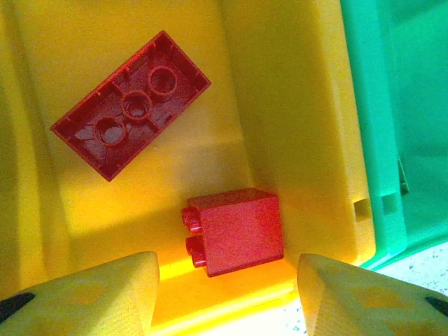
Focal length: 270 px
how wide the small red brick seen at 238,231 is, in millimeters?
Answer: 46 mm
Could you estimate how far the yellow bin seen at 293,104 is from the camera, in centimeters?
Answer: 10 cm
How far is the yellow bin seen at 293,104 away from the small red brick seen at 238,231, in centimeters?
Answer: 6 cm
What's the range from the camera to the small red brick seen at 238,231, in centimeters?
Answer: 12 cm
